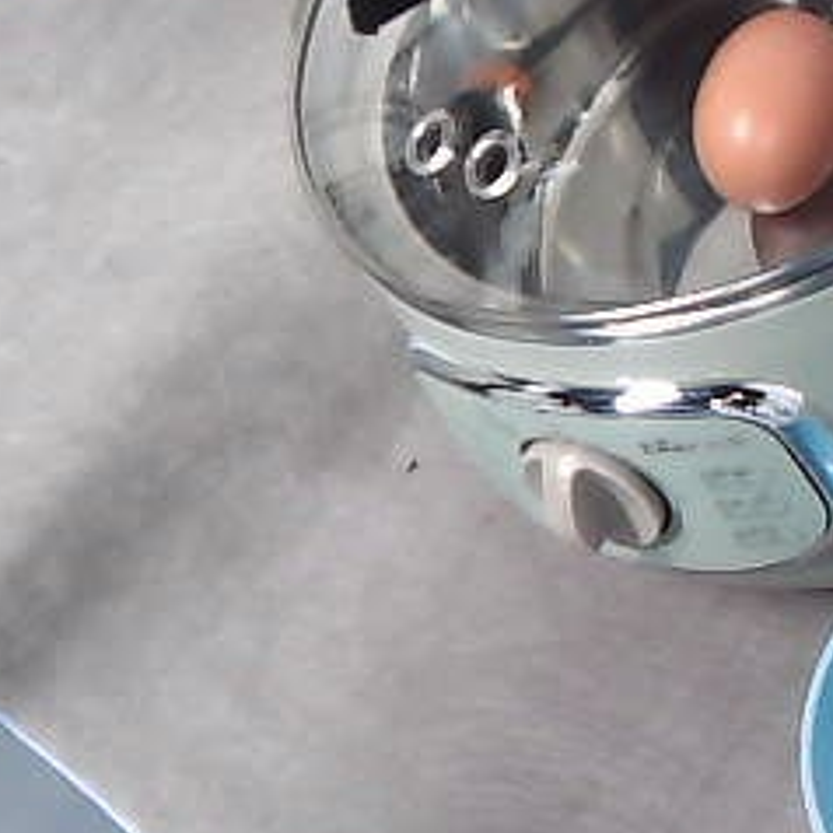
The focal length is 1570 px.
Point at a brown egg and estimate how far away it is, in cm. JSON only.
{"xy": [775, 113], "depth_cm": 41.8}
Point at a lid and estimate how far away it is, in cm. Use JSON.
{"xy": [495, 148], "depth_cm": 43.6}
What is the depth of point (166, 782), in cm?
52.6
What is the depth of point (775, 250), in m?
0.46
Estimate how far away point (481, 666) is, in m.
0.49
